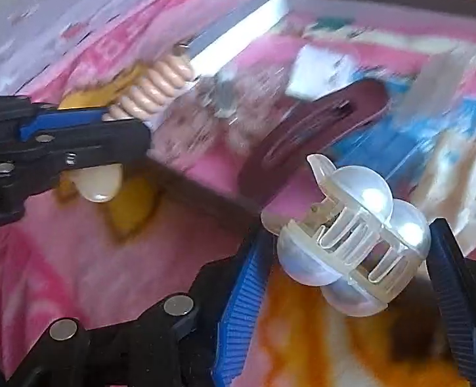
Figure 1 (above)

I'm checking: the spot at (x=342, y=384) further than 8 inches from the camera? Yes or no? No.
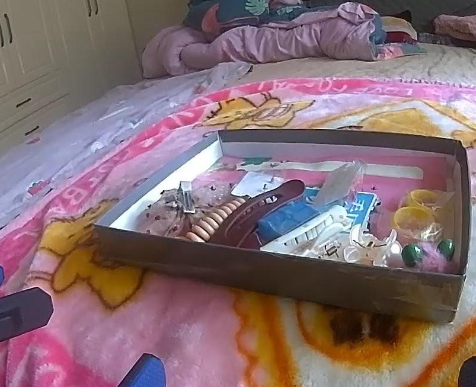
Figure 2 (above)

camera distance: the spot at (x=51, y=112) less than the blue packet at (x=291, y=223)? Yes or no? No.
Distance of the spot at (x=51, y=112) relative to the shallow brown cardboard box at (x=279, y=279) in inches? My estimate is 100.4 inches.
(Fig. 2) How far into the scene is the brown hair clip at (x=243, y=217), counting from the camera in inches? Roughly 11.7 inches.
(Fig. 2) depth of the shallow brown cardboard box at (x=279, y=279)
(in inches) That's 9.0 inches.
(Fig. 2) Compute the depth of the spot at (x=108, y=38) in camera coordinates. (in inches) The camera is 103.3 inches from the spot at (x=108, y=38).
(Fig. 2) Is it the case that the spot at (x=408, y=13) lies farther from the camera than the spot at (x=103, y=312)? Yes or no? Yes.
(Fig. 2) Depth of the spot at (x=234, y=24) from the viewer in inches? Maybe 57.9 inches.
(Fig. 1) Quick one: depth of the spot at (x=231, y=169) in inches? Estimated at 9.9 inches.
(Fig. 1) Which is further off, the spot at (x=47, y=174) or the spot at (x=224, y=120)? The spot at (x=224, y=120).
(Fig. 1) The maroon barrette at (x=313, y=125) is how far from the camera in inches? Estimated at 8.7 inches.
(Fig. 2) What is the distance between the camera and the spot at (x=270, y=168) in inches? 16.7 inches.
